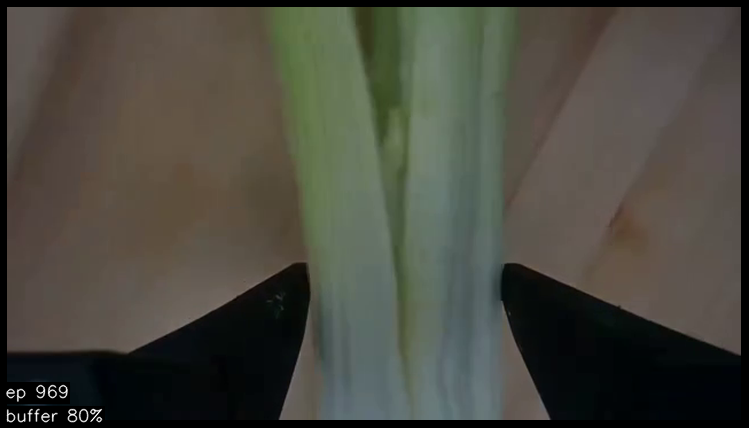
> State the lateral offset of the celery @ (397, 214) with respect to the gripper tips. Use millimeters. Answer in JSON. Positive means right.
{"right_mm": -4}
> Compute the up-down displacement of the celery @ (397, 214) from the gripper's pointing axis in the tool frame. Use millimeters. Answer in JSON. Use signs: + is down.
{"down_mm": -20}
